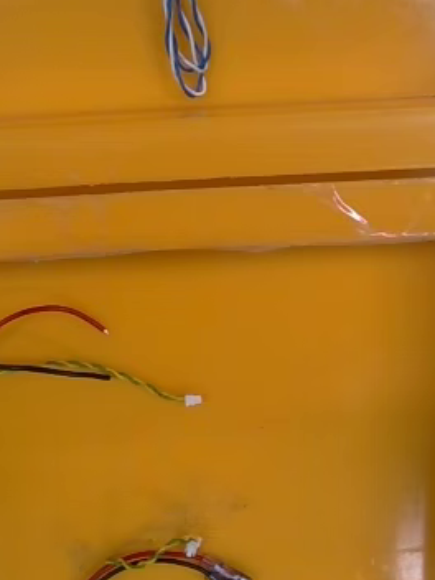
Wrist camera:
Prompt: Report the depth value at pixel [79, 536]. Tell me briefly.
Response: The range from the camera to pixel [79, 536] is 252 mm.

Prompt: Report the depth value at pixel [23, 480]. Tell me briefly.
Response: The range from the camera to pixel [23, 480] is 244 mm.

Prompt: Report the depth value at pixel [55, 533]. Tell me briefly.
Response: The range from the camera to pixel [55, 533] is 251 mm.

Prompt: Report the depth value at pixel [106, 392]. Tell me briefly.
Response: The range from the camera to pixel [106, 392] is 240 mm.

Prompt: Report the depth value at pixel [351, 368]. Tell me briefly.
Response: The range from the camera to pixel [351, 368] is 250 mm.

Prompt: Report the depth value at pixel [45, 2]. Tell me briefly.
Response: The range from the camera to pixel [45, 2] is 209 mm.

